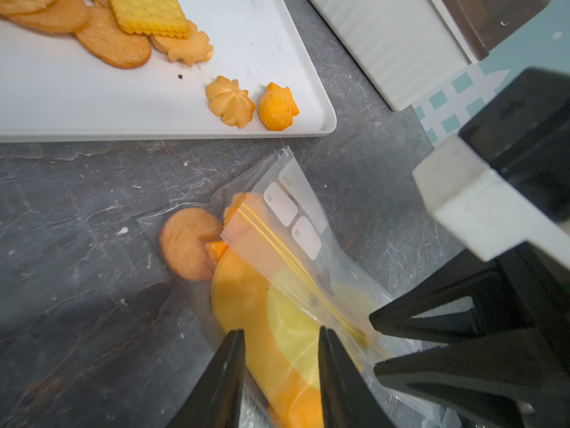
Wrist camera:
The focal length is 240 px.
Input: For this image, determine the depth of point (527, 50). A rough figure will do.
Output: 43 cm
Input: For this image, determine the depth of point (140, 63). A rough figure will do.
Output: 16 cm
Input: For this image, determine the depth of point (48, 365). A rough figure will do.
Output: 10 cm
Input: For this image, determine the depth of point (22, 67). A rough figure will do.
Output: 12 cm
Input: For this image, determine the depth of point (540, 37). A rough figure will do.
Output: 42 cm
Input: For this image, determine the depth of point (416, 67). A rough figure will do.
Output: 38 cm
